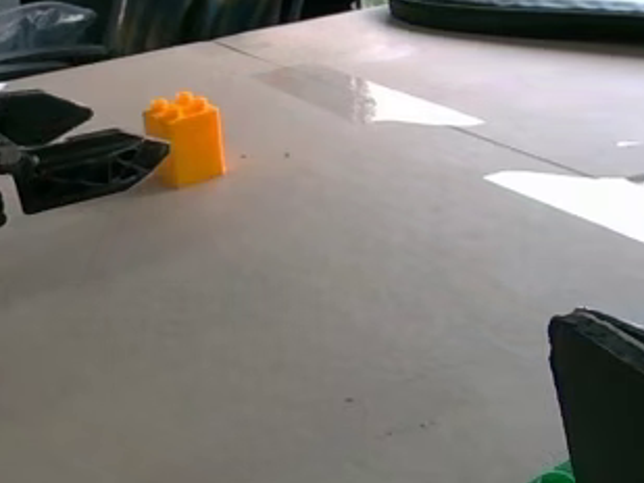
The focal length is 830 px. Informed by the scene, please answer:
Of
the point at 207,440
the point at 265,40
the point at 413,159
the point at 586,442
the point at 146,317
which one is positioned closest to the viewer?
the point at 586,442

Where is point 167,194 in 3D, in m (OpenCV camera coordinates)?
(-0.086, -0.026, 0.456)

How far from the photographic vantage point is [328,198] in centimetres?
44.0

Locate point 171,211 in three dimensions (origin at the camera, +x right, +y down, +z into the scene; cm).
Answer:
(-8.0, -1.6, 43.3)

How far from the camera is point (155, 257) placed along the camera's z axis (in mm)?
383

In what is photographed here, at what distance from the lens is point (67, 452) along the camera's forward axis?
25.7cm

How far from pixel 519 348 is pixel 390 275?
0.233 feet

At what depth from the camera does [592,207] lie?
0.42 metres

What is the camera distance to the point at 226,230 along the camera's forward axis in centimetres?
40.8

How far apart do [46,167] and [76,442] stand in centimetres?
14.7

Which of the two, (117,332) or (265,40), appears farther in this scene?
(265,40)

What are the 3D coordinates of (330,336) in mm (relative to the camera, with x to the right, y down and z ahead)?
(2, 36, 316)

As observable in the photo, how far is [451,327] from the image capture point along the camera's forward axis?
0.32 meters

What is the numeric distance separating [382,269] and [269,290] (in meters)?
0.05

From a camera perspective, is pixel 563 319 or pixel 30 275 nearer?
pixel 563 319

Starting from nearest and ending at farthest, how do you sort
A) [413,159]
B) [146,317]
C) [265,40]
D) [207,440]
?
[207,440] → [146,317] → [413,159] → [265,40]

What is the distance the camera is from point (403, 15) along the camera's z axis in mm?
854

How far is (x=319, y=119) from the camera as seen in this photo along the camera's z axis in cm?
56.3

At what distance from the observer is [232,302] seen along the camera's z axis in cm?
34.2

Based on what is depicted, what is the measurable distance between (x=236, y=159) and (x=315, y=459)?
0.908 feet

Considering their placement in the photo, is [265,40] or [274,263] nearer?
[274,263]

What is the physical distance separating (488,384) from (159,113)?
0.25m
